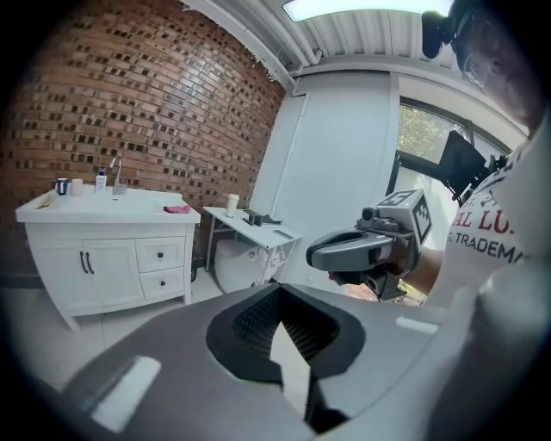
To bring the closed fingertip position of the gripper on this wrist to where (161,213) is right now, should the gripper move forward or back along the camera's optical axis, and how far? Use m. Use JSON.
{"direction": "forward", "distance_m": 0.503}

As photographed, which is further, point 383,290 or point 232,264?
point 232,264

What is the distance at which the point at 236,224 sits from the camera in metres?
1.053

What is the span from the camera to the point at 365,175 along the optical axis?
1166mm

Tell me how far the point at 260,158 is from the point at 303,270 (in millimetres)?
1711

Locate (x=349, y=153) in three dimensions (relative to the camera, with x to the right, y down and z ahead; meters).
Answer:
(0.807, -0.710, 1.255)

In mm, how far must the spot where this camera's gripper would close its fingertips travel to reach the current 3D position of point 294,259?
1450

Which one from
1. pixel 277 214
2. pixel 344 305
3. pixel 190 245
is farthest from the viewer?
pixel 277 214

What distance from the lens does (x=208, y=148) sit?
1243 mm

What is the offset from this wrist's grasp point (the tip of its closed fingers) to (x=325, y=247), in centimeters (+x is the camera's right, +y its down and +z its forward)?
(4.9, -1.8, 3.4)

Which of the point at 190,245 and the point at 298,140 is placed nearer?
the point at 190,245

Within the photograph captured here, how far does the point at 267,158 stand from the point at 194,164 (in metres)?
1.022

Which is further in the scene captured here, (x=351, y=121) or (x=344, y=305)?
(x=351, y=121)

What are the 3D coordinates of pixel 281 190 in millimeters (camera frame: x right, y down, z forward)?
(56, -345, 1666)

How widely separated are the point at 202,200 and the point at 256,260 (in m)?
0.943

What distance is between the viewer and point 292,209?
1.564m

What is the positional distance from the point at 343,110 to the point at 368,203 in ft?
3.972

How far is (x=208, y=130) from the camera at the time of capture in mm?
1163

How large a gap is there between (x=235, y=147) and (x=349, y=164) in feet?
4.566

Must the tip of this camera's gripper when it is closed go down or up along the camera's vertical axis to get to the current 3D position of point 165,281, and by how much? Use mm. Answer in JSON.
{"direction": "down", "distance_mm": 386}

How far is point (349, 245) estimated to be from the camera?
0.135m

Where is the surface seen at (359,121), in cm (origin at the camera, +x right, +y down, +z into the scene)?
(96.6, -111.7, 116.0)

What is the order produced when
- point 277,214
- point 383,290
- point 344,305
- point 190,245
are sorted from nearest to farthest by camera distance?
1. point 344,305
2. point 383,290
3. point 190,245
4. point 277,214

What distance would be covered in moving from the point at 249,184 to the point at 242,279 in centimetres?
133.7

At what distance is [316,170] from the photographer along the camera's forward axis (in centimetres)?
144.8

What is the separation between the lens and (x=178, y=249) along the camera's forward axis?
0.736 metres

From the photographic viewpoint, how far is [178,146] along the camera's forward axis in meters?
0.985
